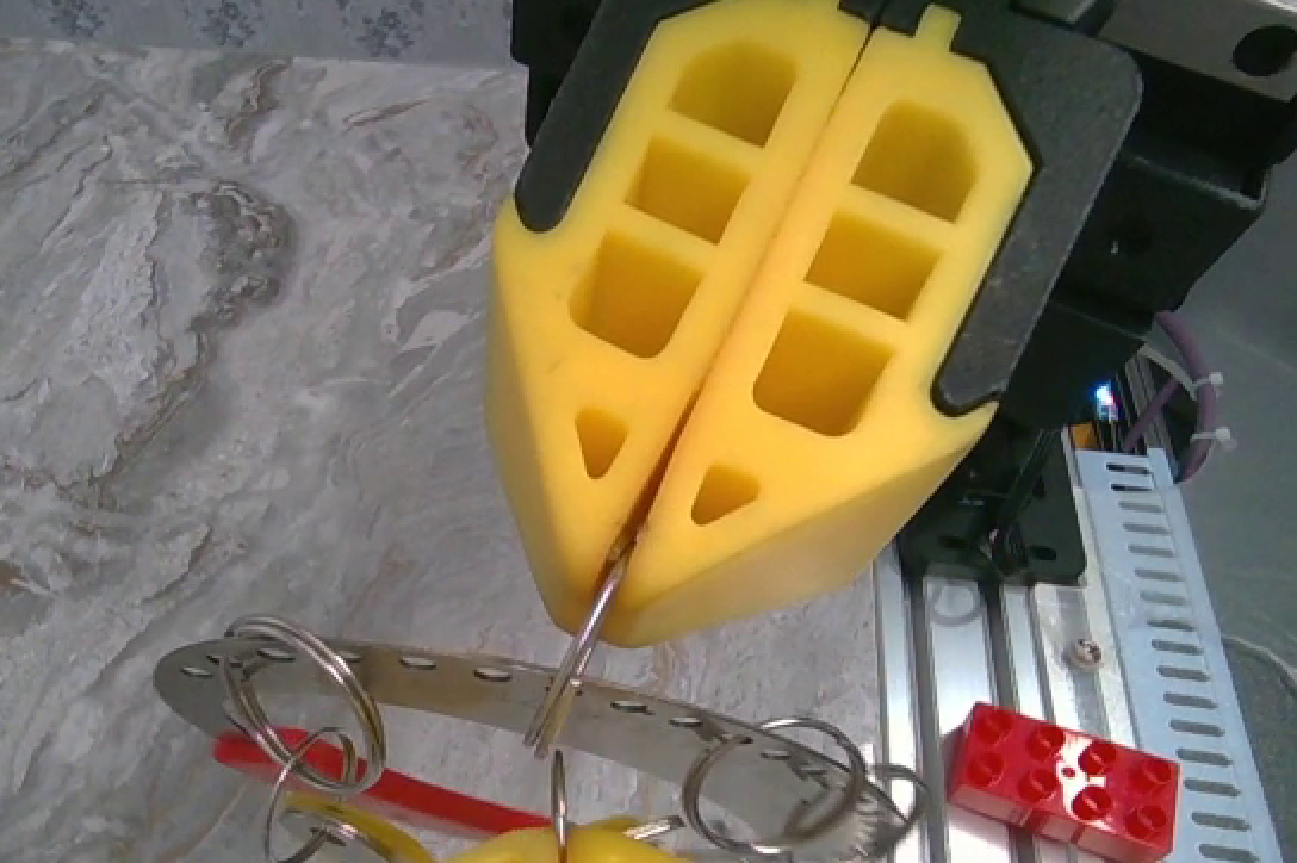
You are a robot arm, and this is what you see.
Question: Between the red toy brick at (1083,790) and the image centre, which has the smaller pixel x-coordinate, the object or the centre?
Answer: The centre

Question: In a selfie-style mirrored version of this photo, is the red toy brick at (1083,790) on the left side?
Answer: Yes

